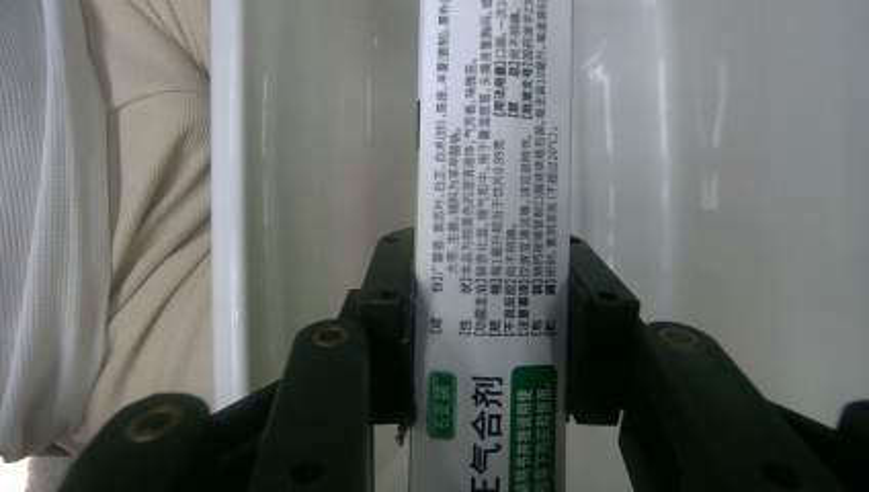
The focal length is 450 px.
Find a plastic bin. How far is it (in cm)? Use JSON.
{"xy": [716, 154], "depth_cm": 22.6}
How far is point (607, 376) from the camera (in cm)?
8.0
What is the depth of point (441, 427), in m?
0.083
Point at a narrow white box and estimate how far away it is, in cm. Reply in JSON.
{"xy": [494, 185], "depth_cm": 8.5}
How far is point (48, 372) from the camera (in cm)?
24.4
